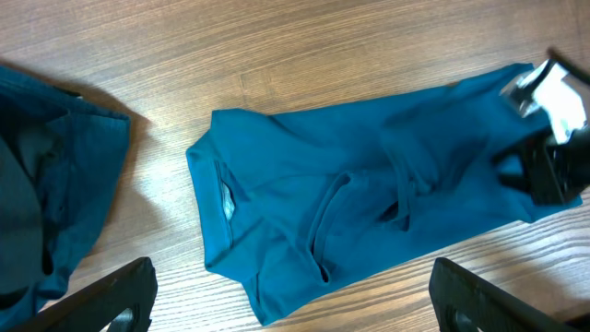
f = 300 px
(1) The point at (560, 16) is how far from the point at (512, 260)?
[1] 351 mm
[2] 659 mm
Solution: 1
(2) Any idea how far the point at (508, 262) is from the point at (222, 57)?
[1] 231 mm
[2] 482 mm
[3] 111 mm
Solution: 2
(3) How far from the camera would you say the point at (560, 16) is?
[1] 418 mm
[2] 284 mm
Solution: 1
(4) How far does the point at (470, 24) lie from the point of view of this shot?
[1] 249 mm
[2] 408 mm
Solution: 2
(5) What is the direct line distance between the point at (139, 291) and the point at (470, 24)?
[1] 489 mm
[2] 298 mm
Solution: 1
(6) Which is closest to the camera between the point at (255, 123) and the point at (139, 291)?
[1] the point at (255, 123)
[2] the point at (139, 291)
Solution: 2
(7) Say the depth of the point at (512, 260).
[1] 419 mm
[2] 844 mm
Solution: 1
